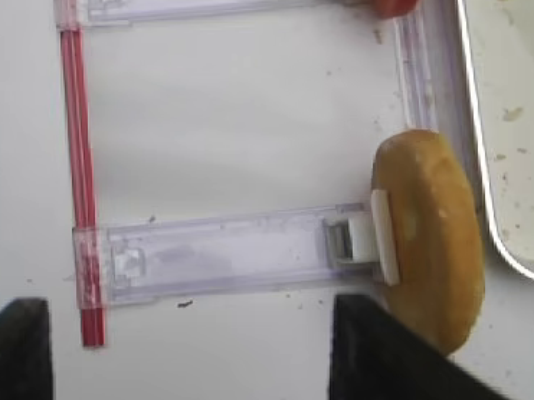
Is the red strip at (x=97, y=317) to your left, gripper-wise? yes
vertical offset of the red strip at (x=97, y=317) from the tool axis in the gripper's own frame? down by 11.2 cm
